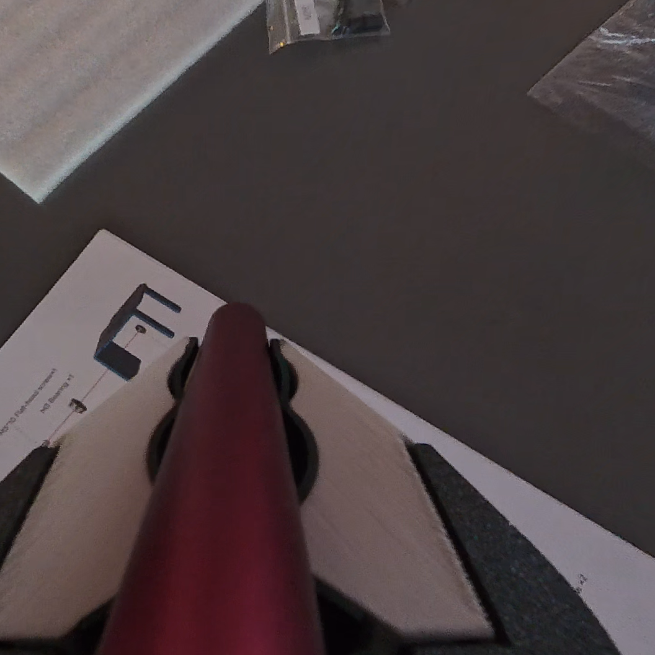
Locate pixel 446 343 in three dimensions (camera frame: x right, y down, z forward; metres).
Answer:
(0.046, 0.009, 0.219)

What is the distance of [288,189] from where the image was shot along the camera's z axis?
245 mm

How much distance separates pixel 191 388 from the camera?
0.323ft

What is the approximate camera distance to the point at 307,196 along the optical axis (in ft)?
0.801

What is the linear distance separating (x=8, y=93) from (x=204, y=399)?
0.255 metres

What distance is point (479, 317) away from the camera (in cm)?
22.5

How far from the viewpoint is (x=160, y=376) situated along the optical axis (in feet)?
0.359

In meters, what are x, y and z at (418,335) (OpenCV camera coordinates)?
(0.035, 0.005, 0.219)

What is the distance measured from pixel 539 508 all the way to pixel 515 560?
0.438 feet

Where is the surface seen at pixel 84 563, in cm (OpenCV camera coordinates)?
(-3.5, 3.4, 6.3)

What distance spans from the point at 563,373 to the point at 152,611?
20.2 cm

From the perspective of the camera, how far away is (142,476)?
0.262 feet

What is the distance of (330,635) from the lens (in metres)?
0.065

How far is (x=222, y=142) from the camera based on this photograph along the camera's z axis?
9.98 inches

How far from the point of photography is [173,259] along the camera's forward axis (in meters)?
0.225
